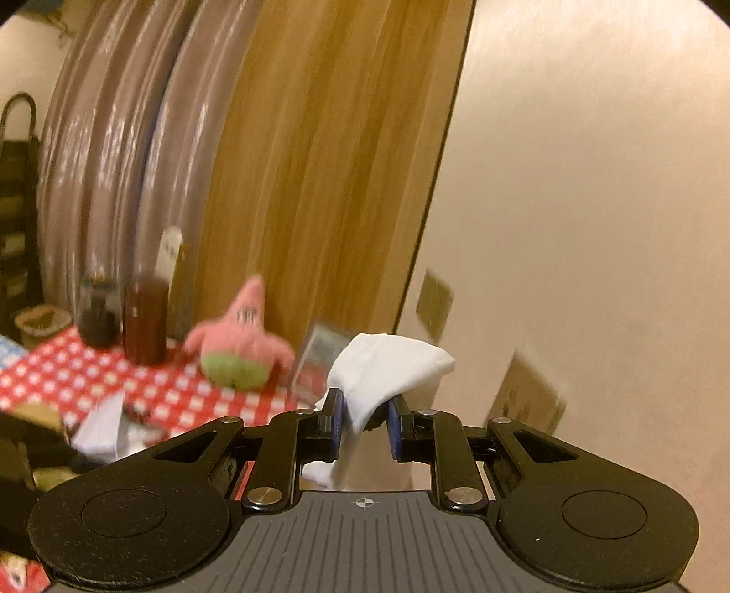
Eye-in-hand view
<question>Which is closer to the camera if you compare pixel (177, 211) and the pink starfish plush near (240, 340)?</question>
<answer>The pink starfish plush near (240, 340) is closer.</answer>
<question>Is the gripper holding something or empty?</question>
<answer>Holding something</answer>
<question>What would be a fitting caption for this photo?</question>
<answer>A black gripper holds a white object near a table with a plush starfish on it.</answer>
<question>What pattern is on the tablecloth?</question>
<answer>Red and white checks</answer>
<question>What's the depth of pixel (508, 409) in this frame?</question>
<answer>0.260 m from the camera.</answer>
